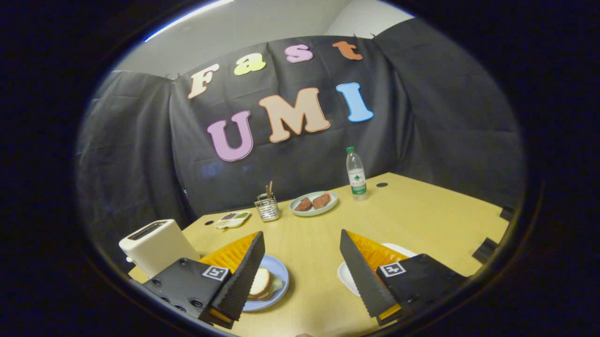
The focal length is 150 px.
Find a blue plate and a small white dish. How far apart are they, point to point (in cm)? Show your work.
Blue plate: pixel (272, 263), depth ≈ 28.6 cm
Small white dish: pixel (313, 212), depth ≈ 53.8 cm
Difference across the image ≈ 12.9 cm
Depth difference = 53.8 − 28.6 = 25.2 cm
Straight-line distance = √(difference across the image² + depth difference²) = √(12.9² + 25.2²) = 28.3 cm
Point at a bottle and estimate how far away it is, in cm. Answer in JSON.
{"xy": [355, 169], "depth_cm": 55.5}
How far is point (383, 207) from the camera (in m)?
0.462
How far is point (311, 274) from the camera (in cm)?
25.4
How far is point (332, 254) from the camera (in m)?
0.307
